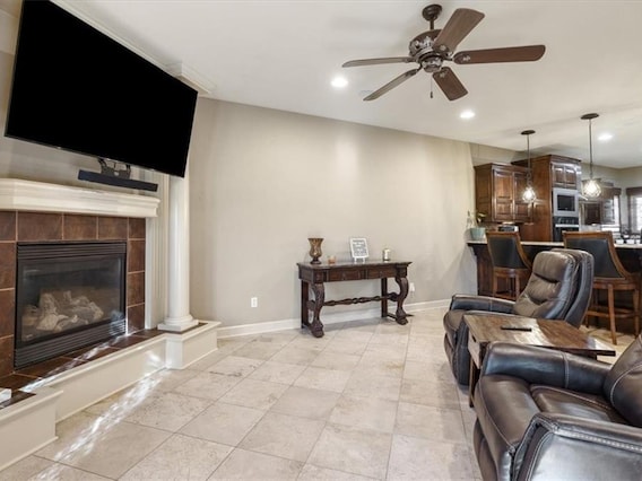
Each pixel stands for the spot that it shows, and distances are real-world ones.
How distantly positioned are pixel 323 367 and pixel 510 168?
4.69m

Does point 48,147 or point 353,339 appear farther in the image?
point 353,339

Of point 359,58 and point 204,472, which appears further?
point 359,58

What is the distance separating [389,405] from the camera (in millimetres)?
2287

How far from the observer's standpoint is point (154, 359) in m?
2.75

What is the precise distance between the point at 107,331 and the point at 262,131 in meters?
2.61

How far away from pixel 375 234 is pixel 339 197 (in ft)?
2.51

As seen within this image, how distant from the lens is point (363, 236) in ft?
15.2

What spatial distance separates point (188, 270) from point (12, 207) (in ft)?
4.90

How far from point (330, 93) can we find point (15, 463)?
3.70 meters

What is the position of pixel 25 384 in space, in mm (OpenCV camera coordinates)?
(-1724, 839, 1902)

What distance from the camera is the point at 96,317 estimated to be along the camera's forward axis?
104 inches

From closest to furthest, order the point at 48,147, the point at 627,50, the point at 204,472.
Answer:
the point at 204,472 < the point at 48,147 < the point at 627,50

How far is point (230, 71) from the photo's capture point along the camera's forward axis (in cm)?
313

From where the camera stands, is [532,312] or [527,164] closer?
[532,312]

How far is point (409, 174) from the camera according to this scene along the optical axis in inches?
199

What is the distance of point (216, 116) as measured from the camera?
3.70 meters

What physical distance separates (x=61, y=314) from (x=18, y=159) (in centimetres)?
110

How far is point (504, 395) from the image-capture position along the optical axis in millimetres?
1391

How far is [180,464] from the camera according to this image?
5.45 feet

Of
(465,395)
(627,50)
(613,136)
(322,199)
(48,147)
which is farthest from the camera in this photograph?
(613,136)

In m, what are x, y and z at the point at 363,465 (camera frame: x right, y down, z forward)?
(0.21, 1.12, 1.69)

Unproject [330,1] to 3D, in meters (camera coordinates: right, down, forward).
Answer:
(0.06, -1.57, 2.23)
